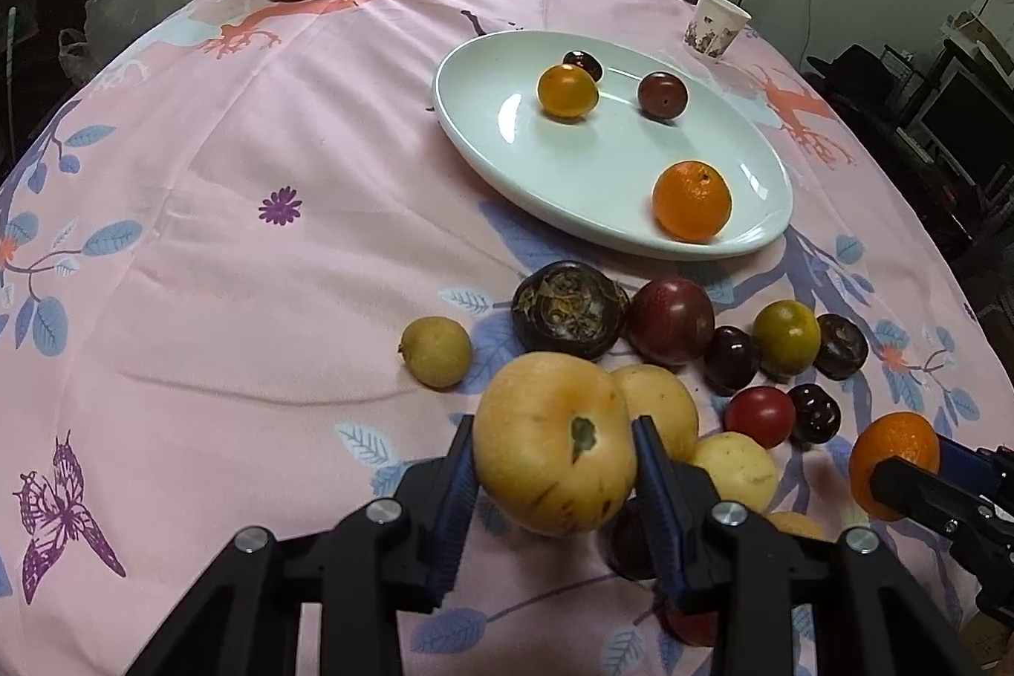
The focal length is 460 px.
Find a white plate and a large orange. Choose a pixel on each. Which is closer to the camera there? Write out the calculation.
White plate: pixel (585, 178), depth: about 26.9 cm
Large orange: pixel (693, 201), depth: about 23.4 cm
Depths: 23.4 < 26.9
Closer: large orange
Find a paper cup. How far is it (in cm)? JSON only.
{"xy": [717, 21], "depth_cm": 44.5}
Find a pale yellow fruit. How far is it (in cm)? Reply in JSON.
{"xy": [656, 393], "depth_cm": 16.2}
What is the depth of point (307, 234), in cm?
19.9
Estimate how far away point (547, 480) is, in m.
0.091
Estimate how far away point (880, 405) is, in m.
0.230
